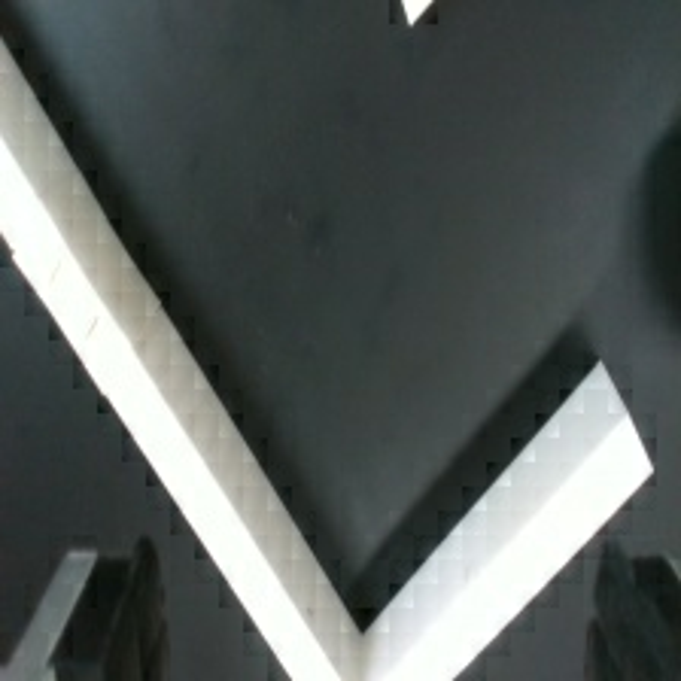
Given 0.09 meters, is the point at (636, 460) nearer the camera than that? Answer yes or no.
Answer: no
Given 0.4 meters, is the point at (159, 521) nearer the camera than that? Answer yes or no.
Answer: yes
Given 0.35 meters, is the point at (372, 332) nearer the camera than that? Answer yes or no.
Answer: yes
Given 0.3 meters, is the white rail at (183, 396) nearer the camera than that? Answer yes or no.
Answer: yes
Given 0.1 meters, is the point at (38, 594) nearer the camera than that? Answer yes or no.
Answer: no
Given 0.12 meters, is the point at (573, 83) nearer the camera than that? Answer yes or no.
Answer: no
